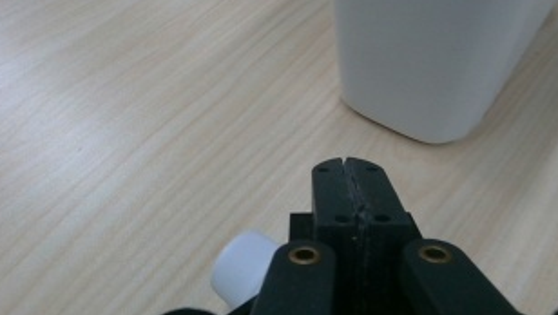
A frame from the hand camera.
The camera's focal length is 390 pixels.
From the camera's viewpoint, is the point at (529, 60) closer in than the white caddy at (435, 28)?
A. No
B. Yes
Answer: A
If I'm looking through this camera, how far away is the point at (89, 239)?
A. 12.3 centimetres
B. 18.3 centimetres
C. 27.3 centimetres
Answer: B
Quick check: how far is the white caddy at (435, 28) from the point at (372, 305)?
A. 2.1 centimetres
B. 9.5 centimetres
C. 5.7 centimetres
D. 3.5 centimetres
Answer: B
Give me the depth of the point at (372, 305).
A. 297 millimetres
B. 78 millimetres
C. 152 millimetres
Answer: B
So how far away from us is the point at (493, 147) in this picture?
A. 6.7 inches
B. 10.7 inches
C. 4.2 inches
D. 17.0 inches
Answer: A
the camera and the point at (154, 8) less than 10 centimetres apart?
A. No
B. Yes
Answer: A
